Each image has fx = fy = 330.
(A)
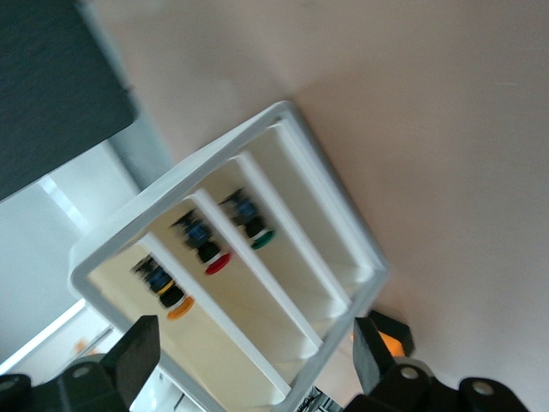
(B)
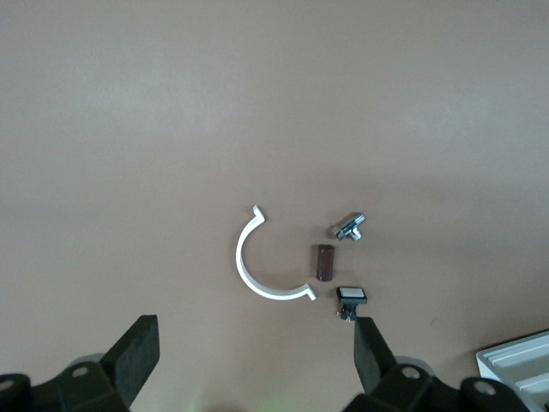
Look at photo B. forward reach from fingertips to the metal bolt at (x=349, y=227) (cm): 41.6
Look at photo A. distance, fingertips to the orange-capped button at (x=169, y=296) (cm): 24.9
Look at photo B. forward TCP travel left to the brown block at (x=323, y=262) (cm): 42.0
